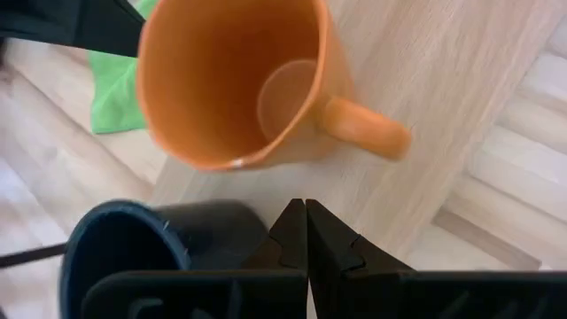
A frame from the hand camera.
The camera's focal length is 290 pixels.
Sideways move to line up with the orange mug seen at (236, 80), please.
(A) 0.039 m to the left
(B) 0.039 m to the right
=> (A) 0.039 m to the left
How long is a straight line from the fingertips to the navy mug seen at (133, 252)?
(A) 0.127 m
(B) 0.016 m
(C) 0.033 m
(D) 0.064 m
=> (A) 0.127 m
what depth is the orange mug seen at (236, 80) at
(A) 0.176 m
(B) 0.339 m
=> (A) 0.176 m
In the picture from the camera on the wrist, what's the up/down difference between the orange mug seen at (236, 80) and the gripper's direction line?
(A) 0.041 m up
(B) 0.041 m down
=> (A) 0.041 m up
